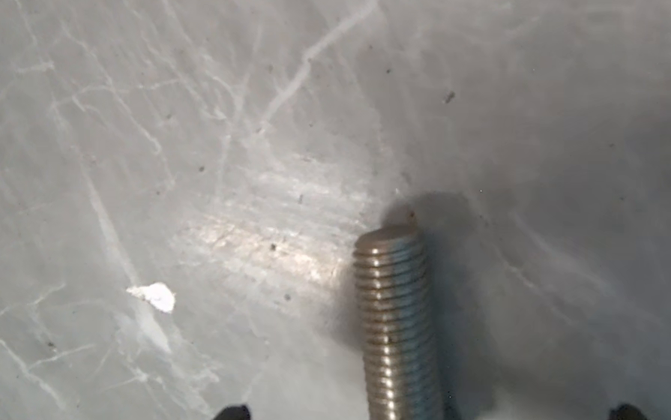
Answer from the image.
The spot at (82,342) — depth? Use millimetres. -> 155 millimetres
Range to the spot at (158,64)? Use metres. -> 0.122 metres
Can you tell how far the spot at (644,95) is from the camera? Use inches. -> 3.3 inches
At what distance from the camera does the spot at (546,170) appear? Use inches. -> 3.7 inches
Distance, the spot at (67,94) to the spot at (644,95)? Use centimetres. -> 13.1 centimetres
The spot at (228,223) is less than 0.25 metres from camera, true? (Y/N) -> Y
